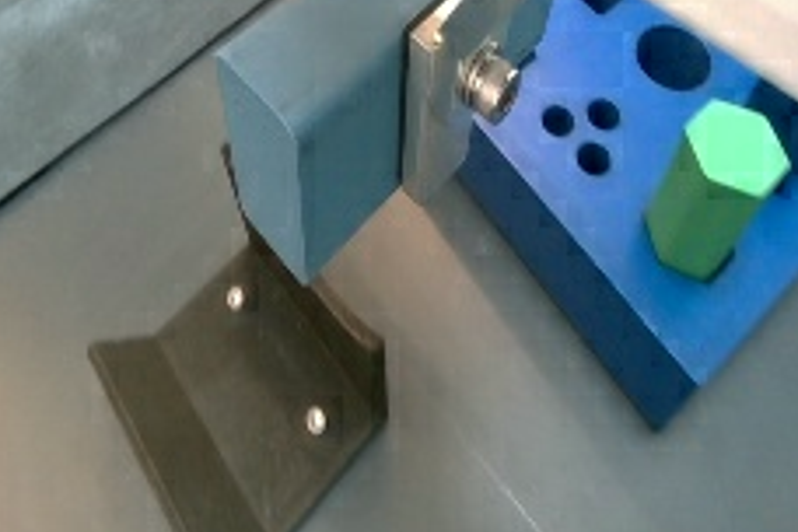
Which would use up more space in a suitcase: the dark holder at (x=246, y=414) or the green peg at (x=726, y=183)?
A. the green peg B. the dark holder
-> B. the dark holder
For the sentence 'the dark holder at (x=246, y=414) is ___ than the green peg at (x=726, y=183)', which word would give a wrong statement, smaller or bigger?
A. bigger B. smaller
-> B. smaller
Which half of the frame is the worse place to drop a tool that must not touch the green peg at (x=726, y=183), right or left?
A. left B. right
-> B. right
